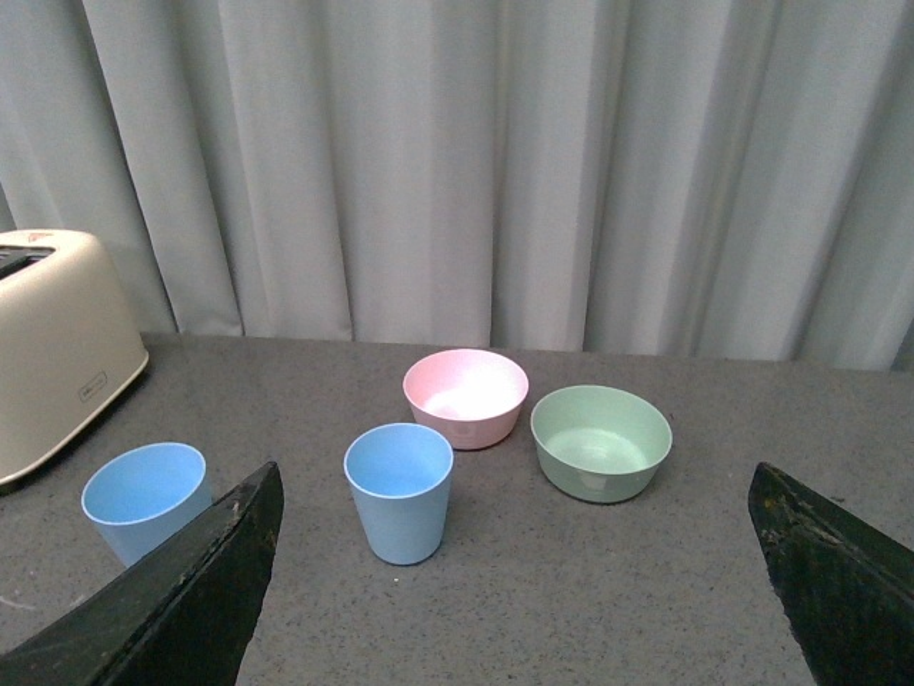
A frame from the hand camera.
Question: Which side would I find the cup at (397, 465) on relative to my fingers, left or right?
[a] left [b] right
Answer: a

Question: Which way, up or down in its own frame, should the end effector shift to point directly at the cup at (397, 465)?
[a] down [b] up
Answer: a

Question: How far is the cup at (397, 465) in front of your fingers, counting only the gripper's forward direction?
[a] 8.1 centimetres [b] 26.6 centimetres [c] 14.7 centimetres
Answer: b

